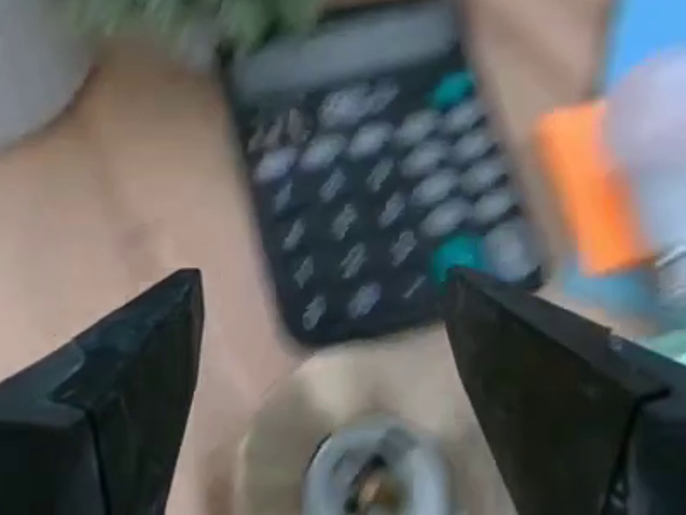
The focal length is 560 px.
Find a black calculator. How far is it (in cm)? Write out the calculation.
Location: (376, 165)
Edge pixels: (325, 18), (425, 323)
Apparent span = √((425 − 325)² + (323 − 18)²) = 321 px
Physical span ≈ 15.0 cm
Depth = focal length × physical span / apparent span = 560 × 15.0 / 321 = 26.2 cm
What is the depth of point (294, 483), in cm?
20.8
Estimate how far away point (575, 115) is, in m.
0.256
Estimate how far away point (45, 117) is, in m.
0.280
